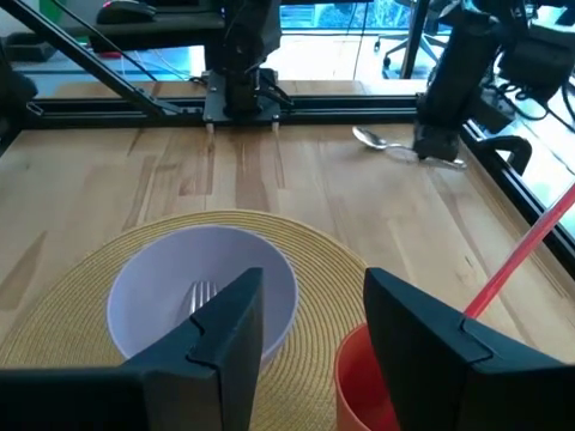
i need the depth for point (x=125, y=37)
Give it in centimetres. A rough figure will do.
81 cm

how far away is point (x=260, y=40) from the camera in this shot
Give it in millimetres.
553 mm

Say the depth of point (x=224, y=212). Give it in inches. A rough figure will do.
19 in

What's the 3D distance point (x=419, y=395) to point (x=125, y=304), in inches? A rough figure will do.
11 in

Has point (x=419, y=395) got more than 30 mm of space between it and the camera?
yep

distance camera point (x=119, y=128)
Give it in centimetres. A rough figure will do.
62 cm

